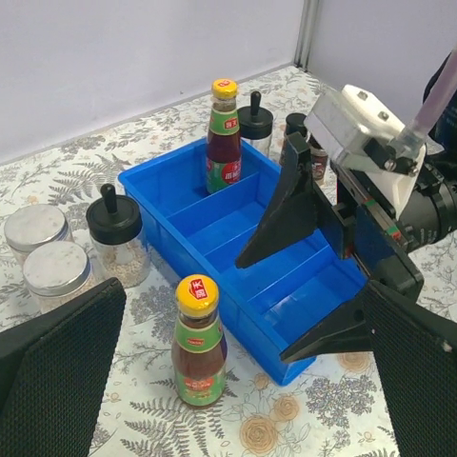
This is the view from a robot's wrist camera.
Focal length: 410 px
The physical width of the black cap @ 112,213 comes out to 6.3 centimeters.
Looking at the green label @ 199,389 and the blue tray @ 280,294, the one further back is the blue tray.
